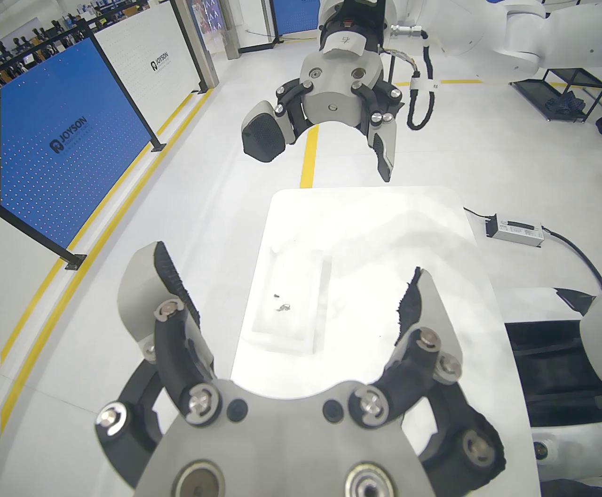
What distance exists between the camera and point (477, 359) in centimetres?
44.2

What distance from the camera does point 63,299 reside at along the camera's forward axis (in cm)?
151.0

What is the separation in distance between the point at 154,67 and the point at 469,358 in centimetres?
350.9

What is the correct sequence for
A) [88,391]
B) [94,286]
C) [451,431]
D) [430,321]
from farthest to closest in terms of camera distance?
[94,286], [88,391], [430,321], [451,431]

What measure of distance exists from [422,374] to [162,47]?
3.681 meters

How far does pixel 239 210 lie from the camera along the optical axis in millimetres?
1709

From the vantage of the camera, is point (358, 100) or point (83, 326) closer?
point (358, 100)

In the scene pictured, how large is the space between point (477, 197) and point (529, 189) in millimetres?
365

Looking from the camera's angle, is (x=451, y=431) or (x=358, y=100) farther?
(x=358, y=100)

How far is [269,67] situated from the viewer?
3.454m

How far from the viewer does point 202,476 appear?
4.9cm

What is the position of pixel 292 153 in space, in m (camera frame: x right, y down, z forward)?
(0.040, -0.898, 2.027)

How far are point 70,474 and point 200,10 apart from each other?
17.632 feet

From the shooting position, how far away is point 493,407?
392 mm

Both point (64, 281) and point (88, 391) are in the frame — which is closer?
point (88, 391)

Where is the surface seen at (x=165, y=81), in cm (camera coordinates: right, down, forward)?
(-145.1, -202.2, 254.3)

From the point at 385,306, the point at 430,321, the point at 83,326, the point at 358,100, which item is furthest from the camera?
the point at 83,326

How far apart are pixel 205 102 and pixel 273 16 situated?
247.2 cm

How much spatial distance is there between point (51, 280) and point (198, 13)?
426.2cm

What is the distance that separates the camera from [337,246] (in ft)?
2.131

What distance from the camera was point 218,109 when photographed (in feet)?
9.354

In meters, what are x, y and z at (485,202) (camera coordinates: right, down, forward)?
(1.293, -0.327, 1.413)

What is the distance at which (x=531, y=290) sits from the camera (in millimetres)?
751
